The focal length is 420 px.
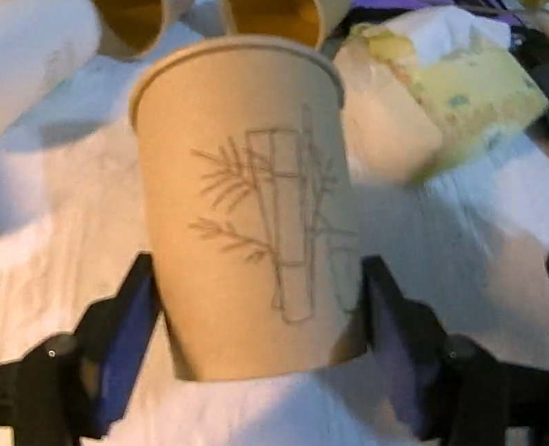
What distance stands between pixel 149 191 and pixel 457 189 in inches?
7.37

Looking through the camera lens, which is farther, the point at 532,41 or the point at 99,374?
the point at 532,41

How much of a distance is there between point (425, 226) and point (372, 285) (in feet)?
0.397

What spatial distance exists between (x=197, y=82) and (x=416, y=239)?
5.85 inches

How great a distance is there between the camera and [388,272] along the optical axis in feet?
0.358

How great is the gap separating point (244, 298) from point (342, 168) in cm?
4.4

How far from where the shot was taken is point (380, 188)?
21.9 cm

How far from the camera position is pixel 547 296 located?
20.5 cm

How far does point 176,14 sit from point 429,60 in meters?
0.146

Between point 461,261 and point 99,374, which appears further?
point 461,261

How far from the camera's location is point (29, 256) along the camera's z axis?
156 millimetres

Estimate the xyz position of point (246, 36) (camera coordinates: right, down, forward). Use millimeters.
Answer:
(-7, -47, 99)

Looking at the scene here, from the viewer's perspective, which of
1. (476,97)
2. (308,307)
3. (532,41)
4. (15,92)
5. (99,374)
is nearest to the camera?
(99,374)

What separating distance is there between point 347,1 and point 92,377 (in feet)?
0.860

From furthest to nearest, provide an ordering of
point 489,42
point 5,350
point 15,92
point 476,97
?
point 489,42
point 476,97
point 15,92
point 5,350

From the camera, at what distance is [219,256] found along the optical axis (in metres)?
0.093

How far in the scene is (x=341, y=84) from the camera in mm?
120

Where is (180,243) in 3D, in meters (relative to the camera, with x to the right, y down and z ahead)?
(-0.022, 0.005, 0.098)

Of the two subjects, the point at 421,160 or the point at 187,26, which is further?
the point at 187,26

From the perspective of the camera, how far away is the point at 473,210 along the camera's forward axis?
22.5 cm

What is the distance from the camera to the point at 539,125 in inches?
11.41

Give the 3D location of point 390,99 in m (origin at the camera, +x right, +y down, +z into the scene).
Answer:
(0.061, -0.062, 0.205)

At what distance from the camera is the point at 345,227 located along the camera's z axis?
0.344 feet
